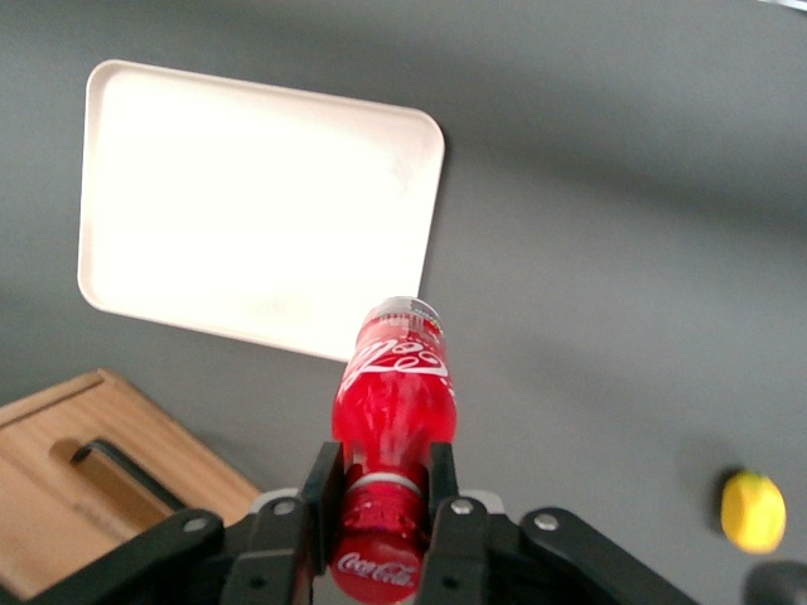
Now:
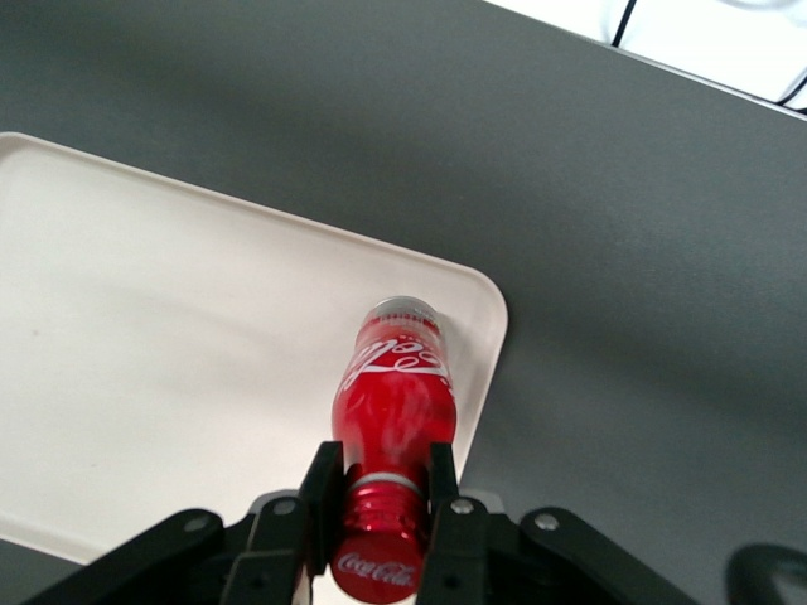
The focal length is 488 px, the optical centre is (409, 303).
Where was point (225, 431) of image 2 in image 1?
[274, 240]
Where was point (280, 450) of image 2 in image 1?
[310, 248]
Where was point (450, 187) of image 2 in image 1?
[398, 55]
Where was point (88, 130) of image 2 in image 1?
[156, 51]
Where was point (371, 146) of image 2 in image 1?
[341, 34]
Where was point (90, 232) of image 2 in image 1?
[170, 121]
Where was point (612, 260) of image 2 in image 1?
[513, 92]
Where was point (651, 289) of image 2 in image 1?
[543, 109]
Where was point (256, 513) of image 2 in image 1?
on the gripper
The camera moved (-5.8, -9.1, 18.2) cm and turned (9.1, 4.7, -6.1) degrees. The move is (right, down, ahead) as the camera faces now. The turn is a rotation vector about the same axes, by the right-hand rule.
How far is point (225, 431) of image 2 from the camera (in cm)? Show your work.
Same point in image 1: (274, 240)
Lens distortion: small
With the camera's turn undone = (274, 240) rotated by (-9.1, -4.7, 6.1) degrees = (235, 301)
Shift in y = 301 − 431 = -130 px
Pixels from centre = 301 − 303 = -2 px
Depth = (focal length × move down − pixels from centre × move ahead) ÷ shift = (488 × (-9.1) − (-2) × 18.2) ÷ (-130) = (-4440.8 − (-36.4)) ÷ (-130) = -4404.4 ÷ (-130) = 33.9 cm
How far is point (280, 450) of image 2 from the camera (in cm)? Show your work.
Same point in image 1: (310, 248)
Lens distortion: small
With the camera's turn undone = (310, 248) rotated by (-9.1, -4.7, 6.1) degrees = (271, 313)
Shift in y = 313 − 450 = -137 px
Pixels from centre = 313 − 303 = 10 px
Depth = (focal length × move down − pixels from centre × move ahead) ÷ shift = (488 × (-9.1) − 10 × 18.2) ÷ (-137) = (-4440.8 − 182) ÷ (-137) = -4622.8 ÷ (-137) = 33.7 cm
